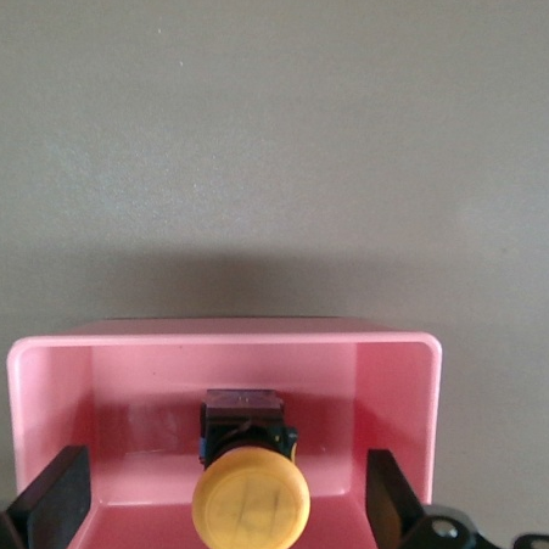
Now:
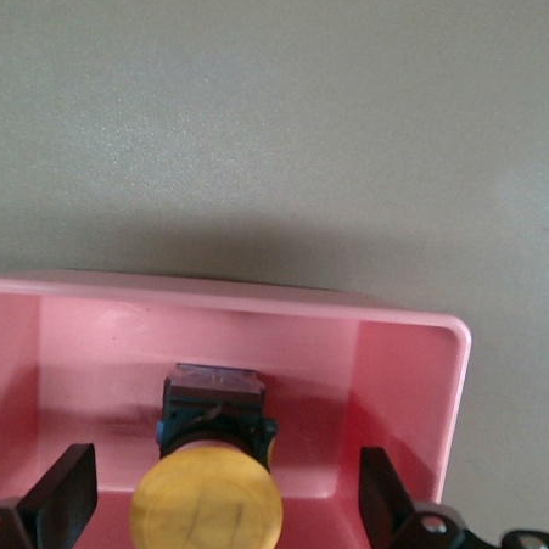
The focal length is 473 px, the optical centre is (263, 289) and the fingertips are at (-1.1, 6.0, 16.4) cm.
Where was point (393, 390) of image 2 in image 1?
[388, 396]
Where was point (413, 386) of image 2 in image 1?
[403, 392]
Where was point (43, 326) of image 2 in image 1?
[97, 367]
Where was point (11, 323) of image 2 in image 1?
[77, 367]
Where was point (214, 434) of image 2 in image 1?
[249, 441]
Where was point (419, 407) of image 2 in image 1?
[409, 408]
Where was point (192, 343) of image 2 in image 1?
[219, 372]
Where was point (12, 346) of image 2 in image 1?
[78, 386]
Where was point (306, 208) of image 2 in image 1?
[301, 241]
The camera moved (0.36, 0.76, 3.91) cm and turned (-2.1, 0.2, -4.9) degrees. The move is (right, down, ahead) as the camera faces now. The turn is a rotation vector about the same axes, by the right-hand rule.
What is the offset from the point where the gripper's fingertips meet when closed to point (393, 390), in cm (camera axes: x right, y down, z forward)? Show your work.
Match in image 1: (388, 396)
Lens distortion: small
With the camera's turn undone = (388, 396) rotated by (2.1, -0.2, 4.9) degrees = (376, 388)
Parallax in x = 376 - 393 = -17 px
Pixels from centre = 376 - 263 = 113 px
Depth = (focal length * move right - pixels from centre * move ahead) / parallax = (473 * 0.36 - 113 * 3.91) / (-17) = (170.28 - 441.83) / (-17) = -271.55 / (-17) = 16.0 cm
Right of the camera = (x - centre x) * depth / focal length = (393 - 263) * 16.0 / 473 = 4.4 cm
Down from the camera = (y - centre y) * depth / focal length = (390 - 289) * 16.0 / 473 = 3.4 cm
From the fingertips = (right, down, depth) - fingertips = (4.4, 3.4, 16.0) - (-1.1, 6.0, 16.4) = (5.5, -2.6, -0.4) cm
Between the fingers? no
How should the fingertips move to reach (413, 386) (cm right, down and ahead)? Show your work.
Match in image 1: (403, 392)
Lens distortion: small
With the camera's turn undone = (403, 392) rotated by (2.1, -0.2, 4.9) degrees = (392, 385)
Parallax in x = 392 - 413 = -21 px
Pixels from centre = 392 - 263 = 129 px
Depth = (focal length * move right - pixels from centre * move ahead) / parallax = (473 * 0.36 - 129 * 3.91) / (-21) = (170.28 - 504.39) / (-21) = -334.11 / (-21) = 15.9 cm
Right of the camera = (x - centre x) * depth / focal length = (413 - 263) * 15.9 / 473 = 5.0 cm
Down from the camera = (y - centre y) * depth / focal length = (386 - 289) * 15.9 / 473 = 3.3 cm
From the fingertips = (right, down, depth) - fingertips = (5.0, 3.3, 15.9) - (-1.1, 6.0, 16.4) = (6.1, -2.7, -0.5) cm
Between the fingers? no
